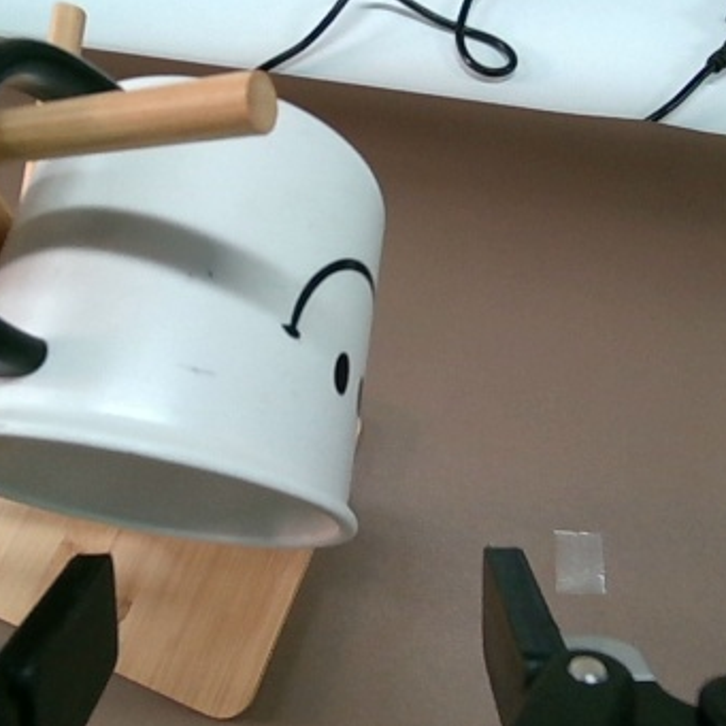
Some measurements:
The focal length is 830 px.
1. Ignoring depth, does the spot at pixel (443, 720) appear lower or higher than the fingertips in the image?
Lower.
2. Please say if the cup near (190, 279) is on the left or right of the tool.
Left.
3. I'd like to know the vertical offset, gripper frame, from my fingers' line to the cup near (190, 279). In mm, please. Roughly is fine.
Up 61mm.
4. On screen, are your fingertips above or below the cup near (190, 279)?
Below.
